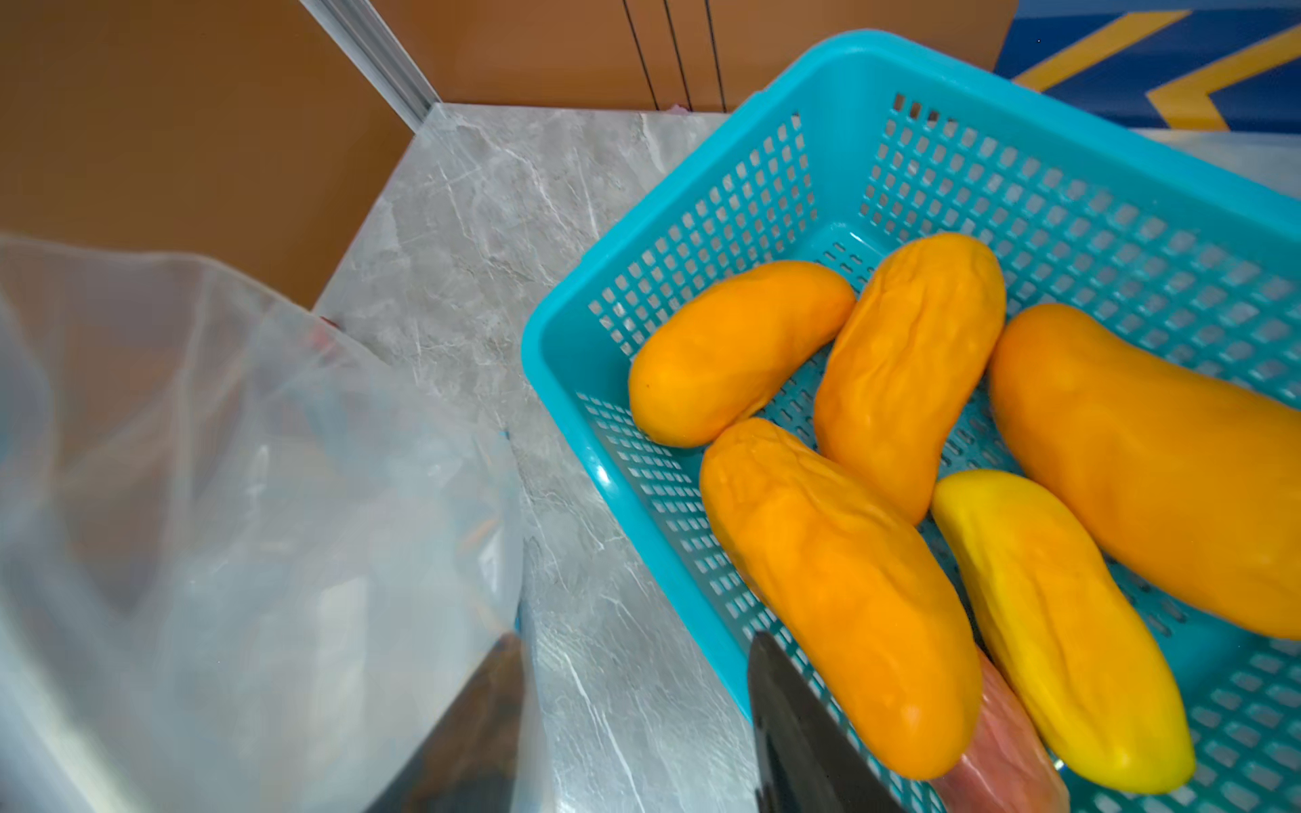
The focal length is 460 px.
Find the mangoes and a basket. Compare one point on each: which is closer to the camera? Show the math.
Mangoes: at (837, 584), depth ≈ 17.5 cm
Basket: at (705, 211), depth ≈ 27.8 cm
Compare the depths: 17.5 < 27.8
Closer to the camera: mangoes
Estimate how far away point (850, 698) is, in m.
0.168
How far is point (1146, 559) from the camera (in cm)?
18.9
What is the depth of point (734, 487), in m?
0.223
